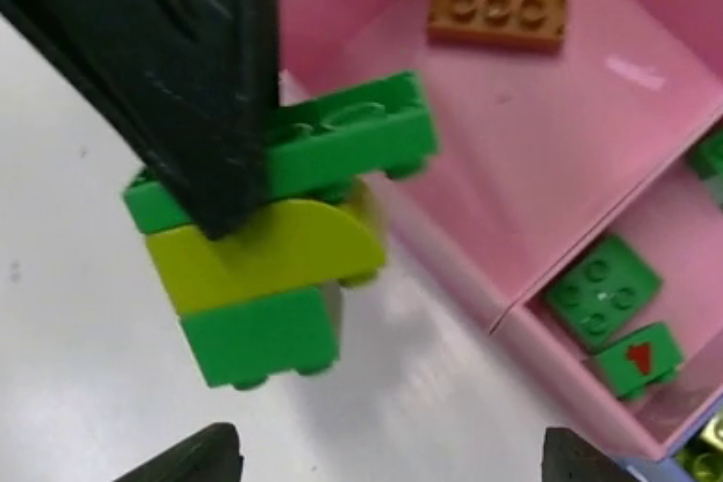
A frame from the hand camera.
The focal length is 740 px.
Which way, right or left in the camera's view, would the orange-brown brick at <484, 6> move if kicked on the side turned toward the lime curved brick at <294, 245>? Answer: right
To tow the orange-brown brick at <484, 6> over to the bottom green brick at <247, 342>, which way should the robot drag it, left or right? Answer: left
